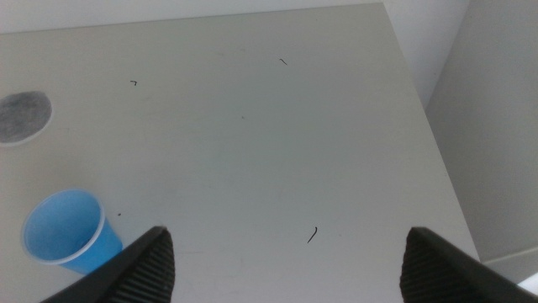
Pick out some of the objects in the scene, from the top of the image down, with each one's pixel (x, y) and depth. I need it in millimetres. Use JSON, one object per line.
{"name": "round gray coaster", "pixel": [23, 115], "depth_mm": 511}
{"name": "blue plastic cup", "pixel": [70, 229], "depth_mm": 380}

